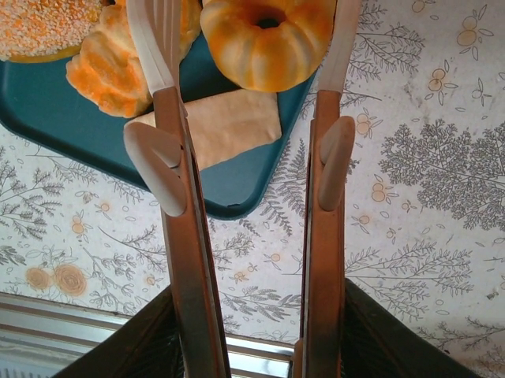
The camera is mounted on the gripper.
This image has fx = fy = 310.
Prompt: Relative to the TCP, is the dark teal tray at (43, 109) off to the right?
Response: No

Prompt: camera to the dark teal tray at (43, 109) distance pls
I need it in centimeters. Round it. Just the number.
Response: 28

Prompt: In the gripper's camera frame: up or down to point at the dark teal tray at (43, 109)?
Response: up

